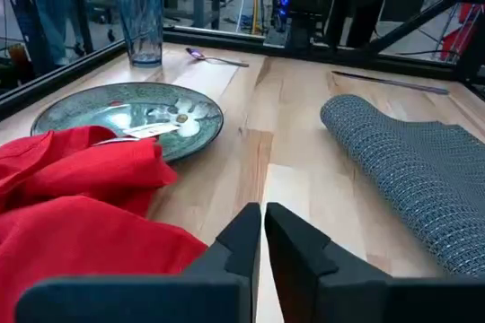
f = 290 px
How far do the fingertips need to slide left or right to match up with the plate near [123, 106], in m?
0.155 left
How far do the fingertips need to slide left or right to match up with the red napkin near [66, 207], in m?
0.123 left
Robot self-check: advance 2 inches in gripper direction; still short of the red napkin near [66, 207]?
yes
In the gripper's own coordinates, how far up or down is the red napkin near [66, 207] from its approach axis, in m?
0.036 down
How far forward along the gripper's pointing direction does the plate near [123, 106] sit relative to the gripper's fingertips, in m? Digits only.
0.275
